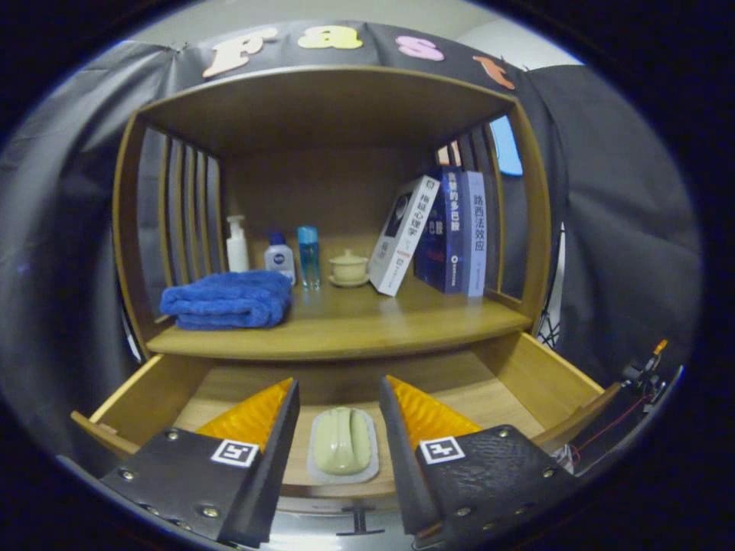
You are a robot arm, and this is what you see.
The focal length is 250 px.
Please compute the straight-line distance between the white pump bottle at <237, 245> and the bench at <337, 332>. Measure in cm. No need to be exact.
33 cm
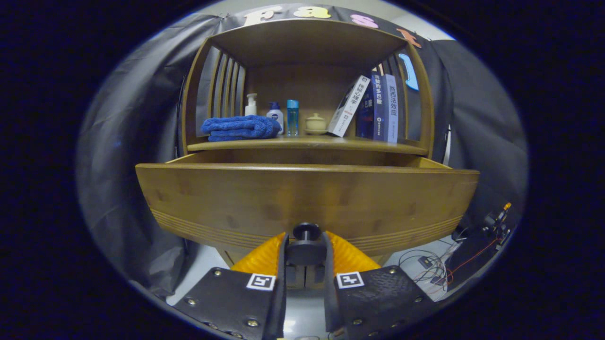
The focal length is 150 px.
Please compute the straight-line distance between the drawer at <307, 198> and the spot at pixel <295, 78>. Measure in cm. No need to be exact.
60 cm
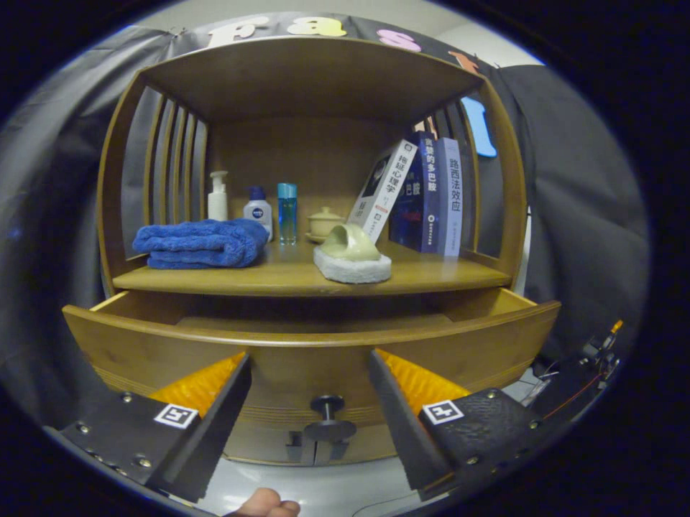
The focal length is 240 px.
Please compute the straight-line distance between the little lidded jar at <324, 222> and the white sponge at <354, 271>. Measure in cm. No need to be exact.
25 cm
